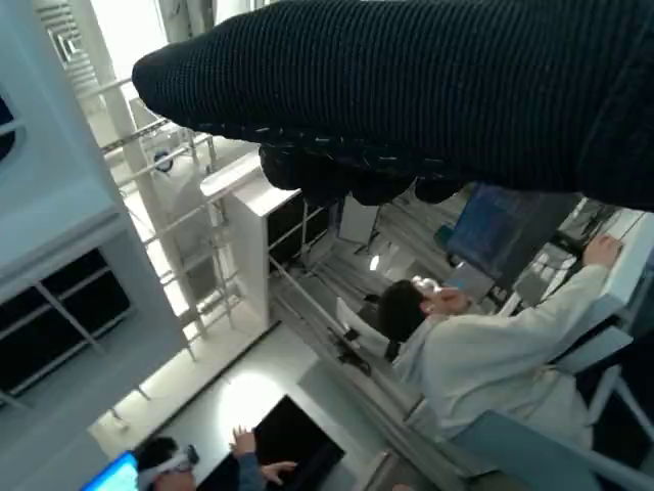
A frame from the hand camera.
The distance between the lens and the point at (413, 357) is 114.9 cm.
